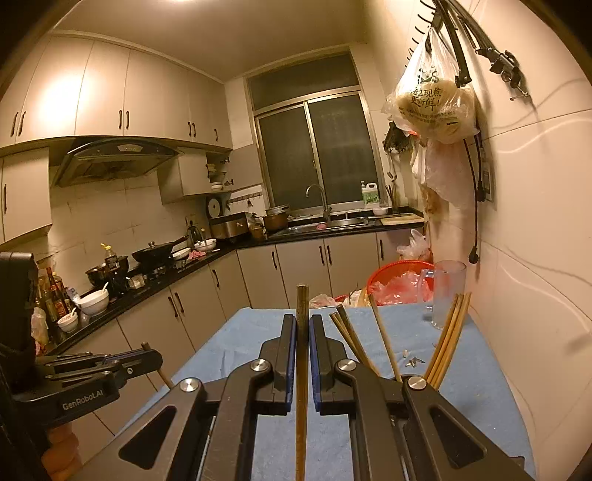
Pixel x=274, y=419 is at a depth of 12 inches.
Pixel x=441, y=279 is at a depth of 16 inches.
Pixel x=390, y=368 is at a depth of 15 inches.
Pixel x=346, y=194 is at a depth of 80 inches.
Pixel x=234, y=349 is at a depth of 21 inches.
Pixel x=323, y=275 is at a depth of 65 inches.
